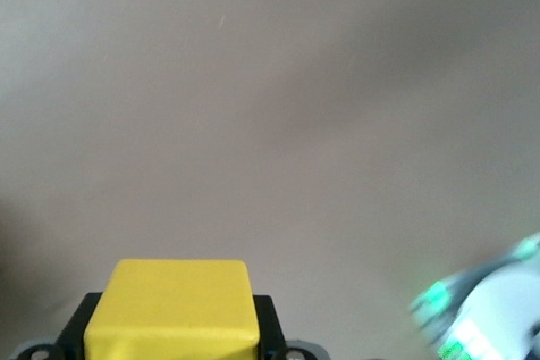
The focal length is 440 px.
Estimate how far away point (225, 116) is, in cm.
51.3
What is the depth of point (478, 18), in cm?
47.9
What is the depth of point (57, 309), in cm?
61.5
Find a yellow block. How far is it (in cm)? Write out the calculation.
Location: (170, 336)
Edges: (85, 345), (256, 345)
Span in the image = 256 - 85 = 171 px
True span ≈ 5.0 cm
Distance = focal length × true span / span in the image = 440 × 5.0 / 171 = 12.9 cm
